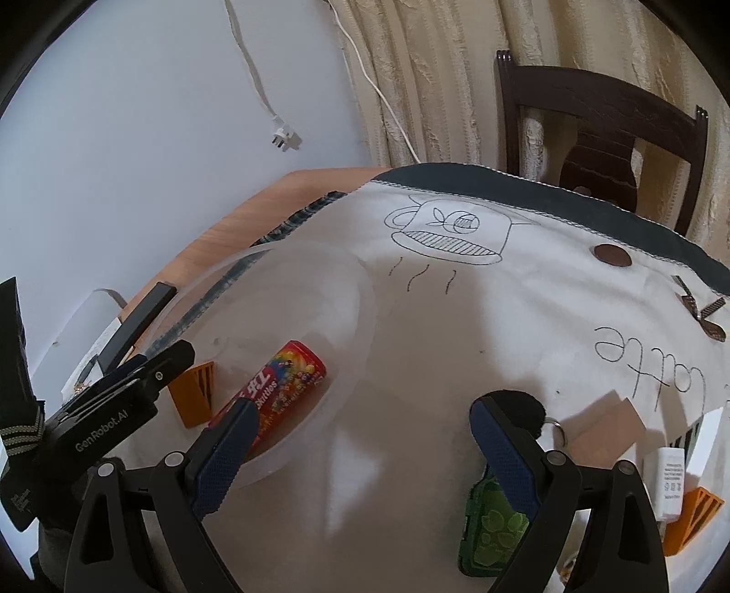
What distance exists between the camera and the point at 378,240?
275 mm

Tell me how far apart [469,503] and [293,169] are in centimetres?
69.0

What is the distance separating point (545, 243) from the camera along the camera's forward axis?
0.22 meters

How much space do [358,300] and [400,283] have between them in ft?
0.12

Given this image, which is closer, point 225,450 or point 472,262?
point 225,450

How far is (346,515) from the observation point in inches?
4.79

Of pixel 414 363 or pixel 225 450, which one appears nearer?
pixel 225 450

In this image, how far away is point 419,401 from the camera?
15.8 centimetres

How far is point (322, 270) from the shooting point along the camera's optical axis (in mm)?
259

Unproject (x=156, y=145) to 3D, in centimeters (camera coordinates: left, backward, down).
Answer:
(38.0, -32.6, -31.9)

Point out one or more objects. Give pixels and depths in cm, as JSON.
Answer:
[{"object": "white cloth", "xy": [456, 329], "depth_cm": 18.7}, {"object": "green case", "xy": [490, 534], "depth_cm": 8.7}]

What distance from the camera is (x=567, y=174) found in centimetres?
35.0

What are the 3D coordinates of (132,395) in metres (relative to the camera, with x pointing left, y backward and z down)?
(0.109, -0.094, 0.034)

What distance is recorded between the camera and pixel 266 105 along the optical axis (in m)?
0.45

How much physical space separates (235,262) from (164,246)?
26.8 centimetres

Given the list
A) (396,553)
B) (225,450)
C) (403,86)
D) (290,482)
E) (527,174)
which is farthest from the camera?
(403,86)

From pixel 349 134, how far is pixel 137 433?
80.5cm

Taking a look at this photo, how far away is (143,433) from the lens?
175mm
